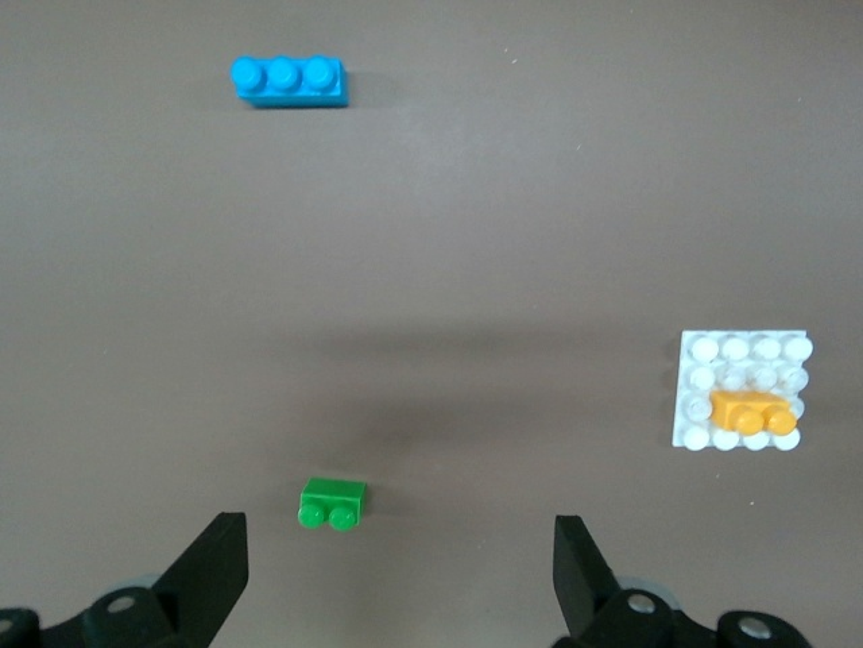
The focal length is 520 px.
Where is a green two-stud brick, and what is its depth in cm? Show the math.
Position in the image: (333, 502)
Opposite edges: (299, 501), (363, 507)
Size in the image = √((363 - 299)² + (507 - 501)²) = 64 px
True size ≈ 6.7 cm
Distance = focal length × true size / size in the image = 520 × 6.7 / 64 = 54.4 cm
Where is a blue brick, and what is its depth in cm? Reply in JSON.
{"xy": [287, 80], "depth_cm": 45.8}
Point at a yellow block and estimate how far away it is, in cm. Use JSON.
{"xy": [753, 413], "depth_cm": 50.4}
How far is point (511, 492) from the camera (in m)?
0.580
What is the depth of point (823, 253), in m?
0.525
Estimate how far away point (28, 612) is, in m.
0.149
